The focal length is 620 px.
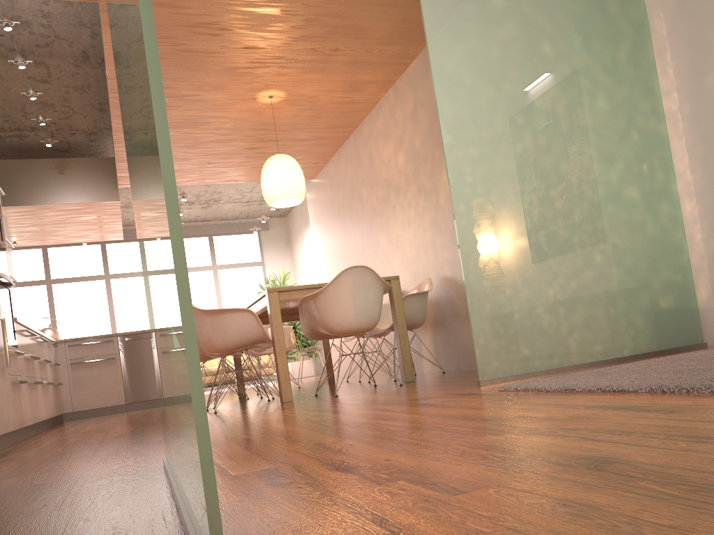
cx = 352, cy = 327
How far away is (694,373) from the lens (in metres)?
2.14

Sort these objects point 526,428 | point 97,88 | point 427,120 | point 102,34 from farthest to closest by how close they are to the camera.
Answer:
point 97,88
point 427,120
point 102,34
point 526,428

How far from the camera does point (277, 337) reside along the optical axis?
4.33 metres

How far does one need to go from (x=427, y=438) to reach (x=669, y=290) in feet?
8.72

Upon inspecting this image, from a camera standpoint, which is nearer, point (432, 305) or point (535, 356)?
point (535, 356)

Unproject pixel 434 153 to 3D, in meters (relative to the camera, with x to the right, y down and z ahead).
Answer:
(0.71, -1.52, 5.37)

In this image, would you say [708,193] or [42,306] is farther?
[42,306]

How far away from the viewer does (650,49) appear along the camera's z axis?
3795mm

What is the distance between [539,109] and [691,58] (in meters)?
1.14

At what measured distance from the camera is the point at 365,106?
637 centimetres

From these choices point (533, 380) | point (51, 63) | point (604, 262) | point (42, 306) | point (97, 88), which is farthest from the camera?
point (42, 306)

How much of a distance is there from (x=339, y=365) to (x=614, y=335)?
5.80 feet

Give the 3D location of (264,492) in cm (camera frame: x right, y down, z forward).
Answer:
(-18, 34, 127)

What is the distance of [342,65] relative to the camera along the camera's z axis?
212 inches

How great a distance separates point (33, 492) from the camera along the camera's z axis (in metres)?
1.75

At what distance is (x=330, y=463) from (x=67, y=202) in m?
7.22

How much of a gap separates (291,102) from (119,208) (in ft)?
10.7

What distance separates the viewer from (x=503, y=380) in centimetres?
322

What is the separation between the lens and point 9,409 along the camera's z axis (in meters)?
3.94

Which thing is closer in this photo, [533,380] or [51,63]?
[533,380]

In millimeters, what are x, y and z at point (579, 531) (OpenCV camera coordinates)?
(274, 248, 745)

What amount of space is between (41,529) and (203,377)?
938 centimetres

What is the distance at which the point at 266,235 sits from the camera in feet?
42.3
